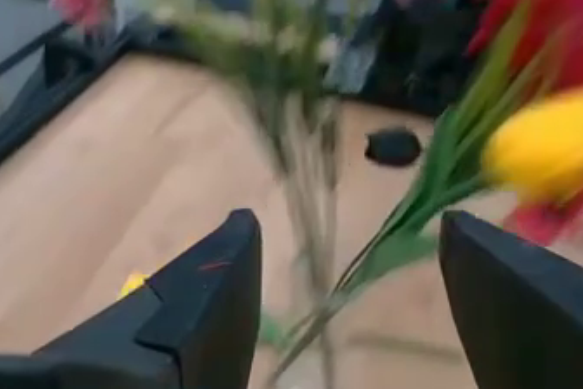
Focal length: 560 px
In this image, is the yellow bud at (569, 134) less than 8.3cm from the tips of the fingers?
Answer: no
